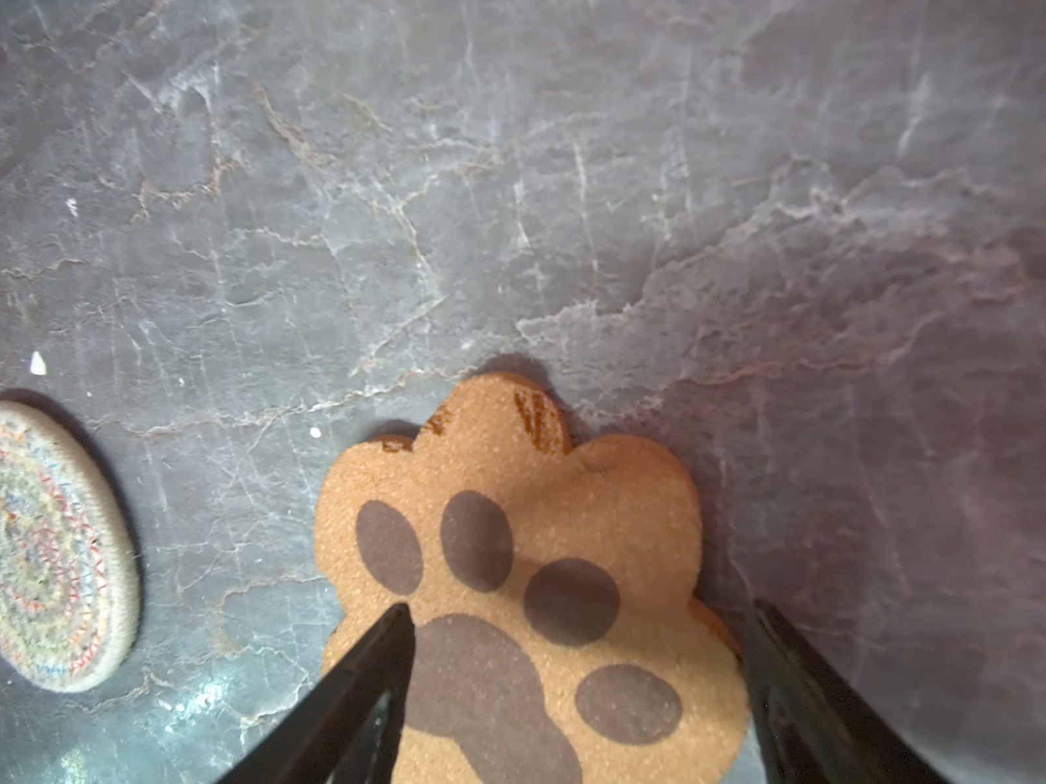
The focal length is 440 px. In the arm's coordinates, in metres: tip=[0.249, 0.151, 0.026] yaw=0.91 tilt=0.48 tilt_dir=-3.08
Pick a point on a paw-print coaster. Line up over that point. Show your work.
Paw-print coaster: pixel (533, 543)
Going straight down, the gripper lands at: (578, 608)
Offset right in the image ≈ -0.011 m
Offset up in the image ≈ 0.013 m
Image right, in the arm's axes = (cos(yaw), sin(yaw)) = (cos(0.91), sin(0.91)) = (0.614, 0.790)
Image up, in the arm's axes = (-sin(yaw), cos(yaw)) = (-0.790, 0.614)
Move = offset right * image right + offset up * image up = -0.011 * (0.614, 0.790) + 0.013 * (-0.790, 0.614) = (-0.017, -0.001) m
Target = tip + move = (0.249, 0.151) + (-0.017, -0.001) = (0.232, 0.150) m
Distance to move = sqrt((-0.017)^2 + (-0.001)^2) = 0.017 m
Lined up already (within 0.02 m)? 0.017 < 0.02, so yes
